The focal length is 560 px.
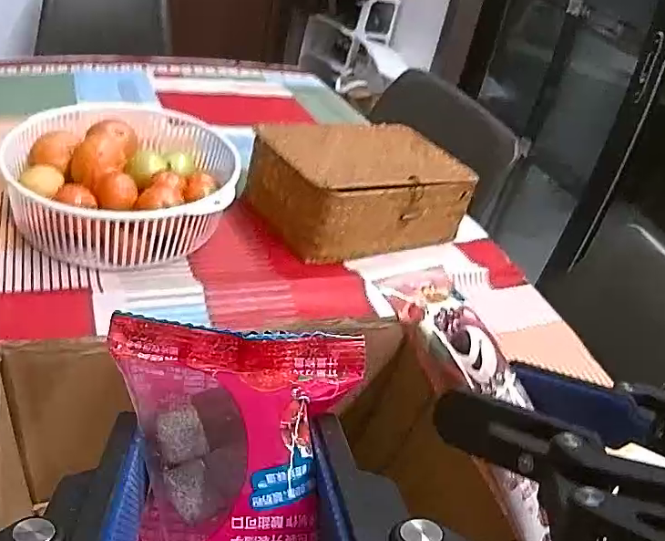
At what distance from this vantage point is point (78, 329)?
43.1 centimetres

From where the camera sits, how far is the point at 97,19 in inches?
54.76

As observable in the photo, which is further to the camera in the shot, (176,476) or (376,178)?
(376,178)

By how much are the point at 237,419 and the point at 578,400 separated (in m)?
0.119

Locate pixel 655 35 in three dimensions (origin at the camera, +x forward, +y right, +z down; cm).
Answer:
(124.9, 91.0, -62.7)

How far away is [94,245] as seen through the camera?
477 millimetres

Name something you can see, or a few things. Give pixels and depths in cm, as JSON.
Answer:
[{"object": "red hawthorn snack packet", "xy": [232, 477], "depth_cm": 9.7}, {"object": "white fruit basket", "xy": [118, 205], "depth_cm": 48.4}]

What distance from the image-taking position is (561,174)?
1.673m

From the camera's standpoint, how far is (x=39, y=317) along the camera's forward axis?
0.428m

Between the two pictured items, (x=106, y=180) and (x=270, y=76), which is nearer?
(x=106, y=180)

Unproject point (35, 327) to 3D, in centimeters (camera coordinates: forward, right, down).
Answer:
(41.7, -24.5, 4.8)

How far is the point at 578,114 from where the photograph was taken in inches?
62.04

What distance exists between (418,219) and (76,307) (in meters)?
0.394

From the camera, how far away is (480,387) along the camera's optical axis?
0.170 metres

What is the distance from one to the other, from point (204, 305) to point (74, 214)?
0.473ft

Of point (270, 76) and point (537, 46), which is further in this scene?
point (537, 46)

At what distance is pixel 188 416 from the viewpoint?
0.101 meters

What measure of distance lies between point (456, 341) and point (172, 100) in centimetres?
83.5
